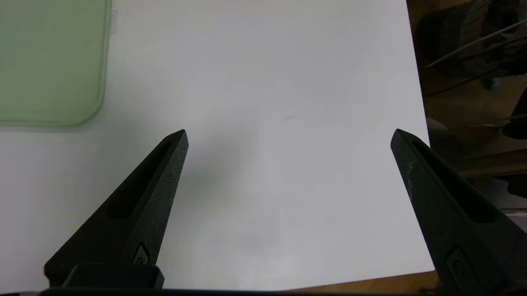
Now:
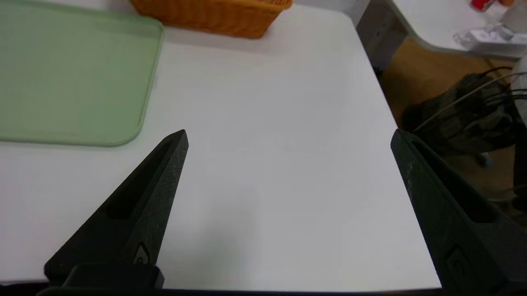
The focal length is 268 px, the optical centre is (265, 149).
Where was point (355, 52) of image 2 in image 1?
out of view
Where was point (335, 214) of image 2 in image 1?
[333, 200]
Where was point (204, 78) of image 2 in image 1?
[180, 13]
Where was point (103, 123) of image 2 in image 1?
[50, 90]
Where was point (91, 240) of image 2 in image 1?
on the gripper
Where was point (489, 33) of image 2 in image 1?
out of view
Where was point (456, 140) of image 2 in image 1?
[471, 63]
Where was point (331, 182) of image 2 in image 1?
[333, 161]
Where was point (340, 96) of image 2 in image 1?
[357, 40]
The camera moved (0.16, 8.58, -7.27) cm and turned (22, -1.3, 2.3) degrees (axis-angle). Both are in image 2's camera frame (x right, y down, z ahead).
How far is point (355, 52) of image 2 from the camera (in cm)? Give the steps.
Match in image 1: out of view, so can't triangulate
Depth by eye ≈ 55.7 cm
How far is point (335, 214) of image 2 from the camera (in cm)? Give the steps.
Match in image 1: (333, 200)
Lens distortion: small
Corrected for the turn = (333, 200) rotated by (-22, 1.3, -2.3) degrees = (356, 319)
Shift in y = 319 - 214 = 105 px
Pixels from centre = 319 - 149 = 170 px
Depth = (focal length * move down - pixels from centre * move ahead) / shift = (268 * 8.58 - 170 * (-7.27)) / 105 = (2299.44 - (-1235.9)) / 105 = 3535.34 / 105 = 33.7 cm
